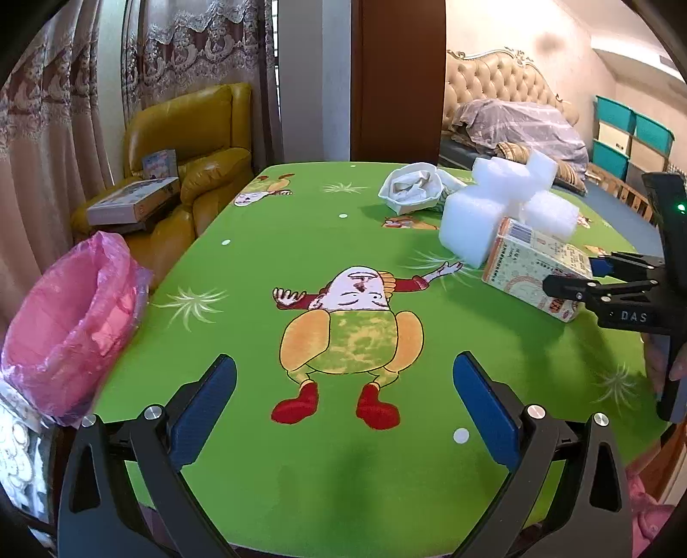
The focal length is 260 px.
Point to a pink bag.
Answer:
(72, 317)

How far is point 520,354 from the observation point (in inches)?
6.48

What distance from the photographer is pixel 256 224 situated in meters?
0.316

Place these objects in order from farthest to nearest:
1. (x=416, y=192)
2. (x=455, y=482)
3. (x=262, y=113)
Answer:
1. (x=262, y=113)
2. (x=416, y=192)
3. (x=455, y=482)

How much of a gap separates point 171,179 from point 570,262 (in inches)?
53.57

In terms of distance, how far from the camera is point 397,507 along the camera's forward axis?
0.098 meters

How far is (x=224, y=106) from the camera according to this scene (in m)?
1.080

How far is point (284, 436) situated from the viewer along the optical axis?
131 millimetres

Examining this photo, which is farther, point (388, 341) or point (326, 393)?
point (388, 341)

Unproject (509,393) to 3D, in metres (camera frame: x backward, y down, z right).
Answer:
(-0.075, 0.038, 0.057)

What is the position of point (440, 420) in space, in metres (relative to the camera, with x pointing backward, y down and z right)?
(-0.135, 0.081, 0.055)

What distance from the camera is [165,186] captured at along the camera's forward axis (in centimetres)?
88.2

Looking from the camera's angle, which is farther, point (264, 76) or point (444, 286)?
point (264, 76)

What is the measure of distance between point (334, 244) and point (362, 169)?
27.9 cm

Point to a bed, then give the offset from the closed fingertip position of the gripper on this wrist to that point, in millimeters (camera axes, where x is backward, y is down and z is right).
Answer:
[515, 125], offset (-1127, -1087, 1117)

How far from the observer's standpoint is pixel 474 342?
0.578 feet

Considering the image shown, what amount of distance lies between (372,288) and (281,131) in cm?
149.3

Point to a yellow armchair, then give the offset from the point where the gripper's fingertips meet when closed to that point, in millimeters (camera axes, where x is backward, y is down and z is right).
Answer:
(193, 150), offset (-997, -756, -827)

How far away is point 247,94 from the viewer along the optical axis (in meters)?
1.155

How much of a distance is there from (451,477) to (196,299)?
0.789 feet
